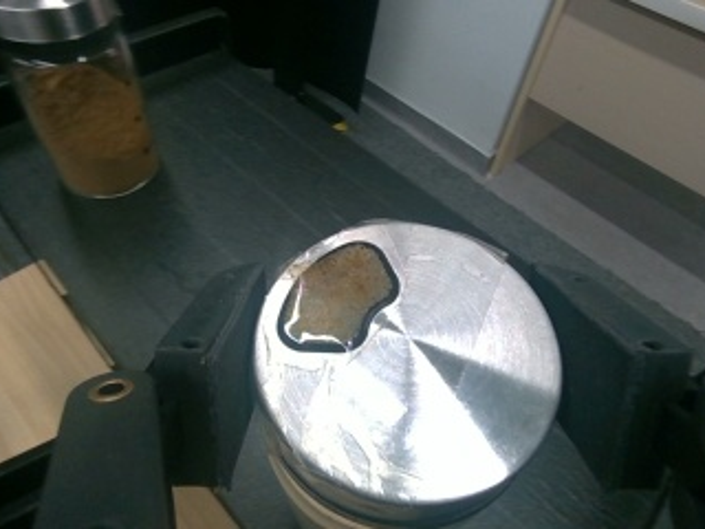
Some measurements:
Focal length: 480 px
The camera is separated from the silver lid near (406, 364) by 8.2 cm.
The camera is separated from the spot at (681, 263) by 170.2 cm.
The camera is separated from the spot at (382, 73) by 202.2 cm.
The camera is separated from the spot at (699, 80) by 121.2 cm.
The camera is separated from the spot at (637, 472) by 7.7 cm.
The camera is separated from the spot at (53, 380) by 62.4 cm.
